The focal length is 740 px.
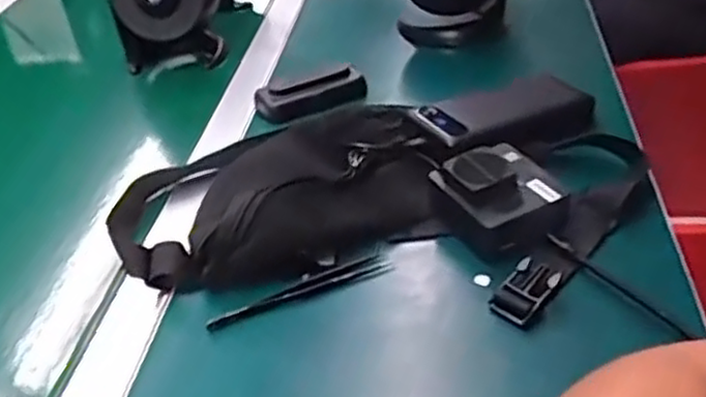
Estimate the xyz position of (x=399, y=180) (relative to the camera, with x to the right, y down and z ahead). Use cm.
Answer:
(3.6, -1.4, 57.3)

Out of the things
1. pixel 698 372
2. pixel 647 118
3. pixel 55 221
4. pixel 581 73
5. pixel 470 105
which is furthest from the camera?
pixel 55 221

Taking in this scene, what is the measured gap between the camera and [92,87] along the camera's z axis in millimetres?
1313

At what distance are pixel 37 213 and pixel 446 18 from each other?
1028 mm

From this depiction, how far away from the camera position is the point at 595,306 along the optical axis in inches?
17.84

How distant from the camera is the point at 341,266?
19.97 inches

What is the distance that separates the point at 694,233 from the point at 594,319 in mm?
377

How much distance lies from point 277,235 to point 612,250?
226 millimetres

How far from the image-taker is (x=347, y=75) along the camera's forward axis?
2.324 feet

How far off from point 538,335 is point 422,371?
75 millimetres

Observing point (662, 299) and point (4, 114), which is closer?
point (662, 299)

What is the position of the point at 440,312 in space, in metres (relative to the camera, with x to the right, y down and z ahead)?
(0.056, 0.073, 0.473)

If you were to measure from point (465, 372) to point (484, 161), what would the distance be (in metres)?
0.152

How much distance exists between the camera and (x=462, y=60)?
814mm

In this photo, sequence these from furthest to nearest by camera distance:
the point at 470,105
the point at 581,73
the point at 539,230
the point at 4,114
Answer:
the point at 4,114 > the point at 581,73 > the point at 470,105 > the point at 539,230

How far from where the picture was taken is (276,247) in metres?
0.508

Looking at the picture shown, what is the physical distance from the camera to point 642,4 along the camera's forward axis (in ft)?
3.827

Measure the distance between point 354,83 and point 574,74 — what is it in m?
0.408

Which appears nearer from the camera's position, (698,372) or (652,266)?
(698,372)

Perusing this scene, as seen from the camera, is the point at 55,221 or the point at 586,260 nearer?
the point at 586,260

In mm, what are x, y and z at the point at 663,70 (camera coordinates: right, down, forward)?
(450, -185, 1068)

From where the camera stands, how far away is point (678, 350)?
1.120 ft

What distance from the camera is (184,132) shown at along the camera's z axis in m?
0.837
